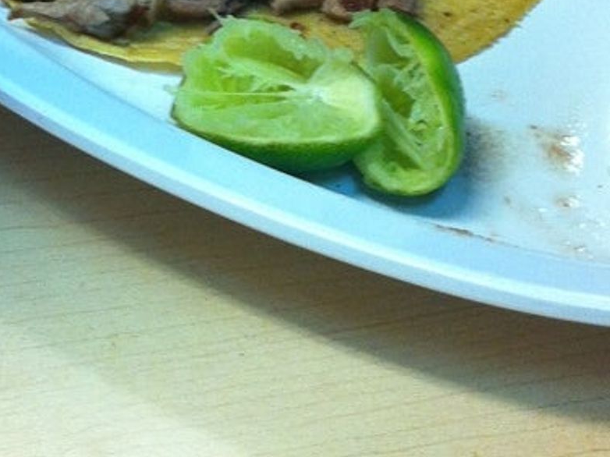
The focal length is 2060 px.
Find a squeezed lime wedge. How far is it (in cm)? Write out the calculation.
Position in the image: (277, 97)
Edges: (182, 70), (381, 124)
Span in pixels = √((381 - 182)² + (124 - 70)²) = 206 px
Physical span ≈ 4.2 cm
Distance = focal length · physical span / span in pixels = 2060 · 4.2 / 206 = 42.0 cm
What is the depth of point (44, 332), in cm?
39.7
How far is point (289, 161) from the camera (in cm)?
41.4
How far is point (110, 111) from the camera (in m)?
0.409
